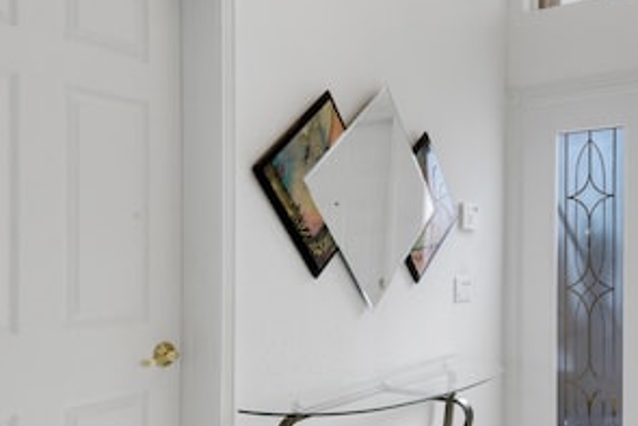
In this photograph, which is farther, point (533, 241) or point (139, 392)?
point (533, 241)

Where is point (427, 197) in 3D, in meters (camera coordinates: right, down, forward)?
(0.45, -0.06, 2.74)

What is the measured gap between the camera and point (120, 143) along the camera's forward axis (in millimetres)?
1845

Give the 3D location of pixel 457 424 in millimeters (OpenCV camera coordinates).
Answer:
(621, 948, 2914)

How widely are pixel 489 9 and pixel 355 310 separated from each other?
1.81 m

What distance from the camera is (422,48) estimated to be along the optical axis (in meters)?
2.82

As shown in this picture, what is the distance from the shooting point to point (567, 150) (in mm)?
3297

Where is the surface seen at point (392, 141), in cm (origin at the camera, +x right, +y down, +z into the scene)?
(28, -26, 256)

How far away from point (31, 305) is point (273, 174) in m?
0.75

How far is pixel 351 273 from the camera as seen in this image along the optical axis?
7.66ft

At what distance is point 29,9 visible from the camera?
168 cm

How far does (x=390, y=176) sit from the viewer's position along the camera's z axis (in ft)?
8.33

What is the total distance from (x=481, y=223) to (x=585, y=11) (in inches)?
44.6

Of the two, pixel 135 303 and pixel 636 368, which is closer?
pixel 135 303

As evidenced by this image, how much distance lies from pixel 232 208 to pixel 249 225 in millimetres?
90

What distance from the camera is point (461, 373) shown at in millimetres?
2569

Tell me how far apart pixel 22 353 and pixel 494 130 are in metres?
2.42

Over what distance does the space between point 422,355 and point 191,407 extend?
1.11 m

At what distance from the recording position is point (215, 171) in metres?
1.90

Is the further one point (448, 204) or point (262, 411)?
point (448, 204)

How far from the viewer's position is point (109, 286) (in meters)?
1.80
